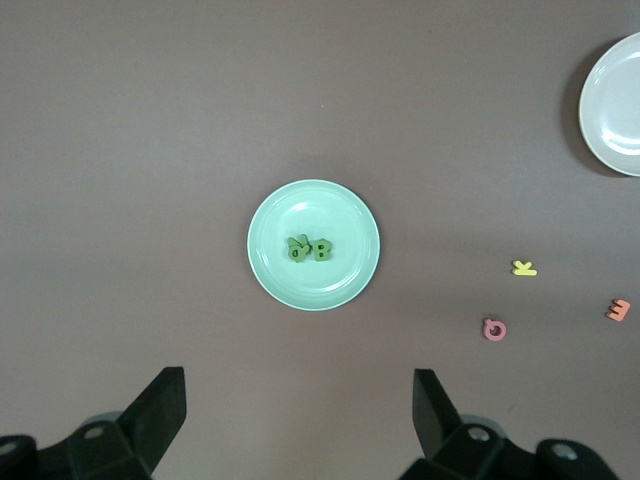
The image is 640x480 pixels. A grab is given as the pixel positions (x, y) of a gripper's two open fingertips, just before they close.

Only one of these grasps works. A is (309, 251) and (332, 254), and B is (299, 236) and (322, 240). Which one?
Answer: A

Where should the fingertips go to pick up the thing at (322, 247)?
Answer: [[307, 249], [336, 248]]

